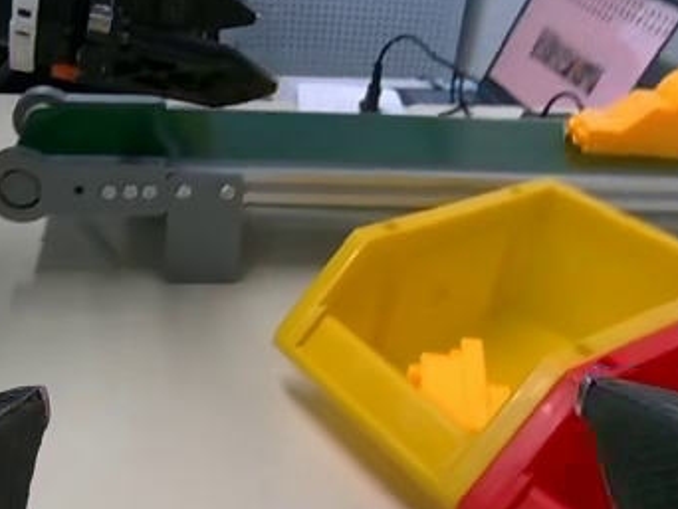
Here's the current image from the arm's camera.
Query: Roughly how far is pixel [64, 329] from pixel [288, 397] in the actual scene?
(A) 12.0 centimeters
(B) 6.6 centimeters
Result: A
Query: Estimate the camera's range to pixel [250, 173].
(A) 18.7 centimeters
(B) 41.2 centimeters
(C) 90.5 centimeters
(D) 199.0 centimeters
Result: B
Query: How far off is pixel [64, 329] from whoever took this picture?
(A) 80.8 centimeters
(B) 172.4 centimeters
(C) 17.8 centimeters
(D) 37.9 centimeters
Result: D
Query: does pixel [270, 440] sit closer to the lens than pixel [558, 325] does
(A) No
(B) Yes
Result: B
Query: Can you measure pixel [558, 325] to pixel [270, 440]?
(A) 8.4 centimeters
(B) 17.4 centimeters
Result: B
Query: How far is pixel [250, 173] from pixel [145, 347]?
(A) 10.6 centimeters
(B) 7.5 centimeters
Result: A
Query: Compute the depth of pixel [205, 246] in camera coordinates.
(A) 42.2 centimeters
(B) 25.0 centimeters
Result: A
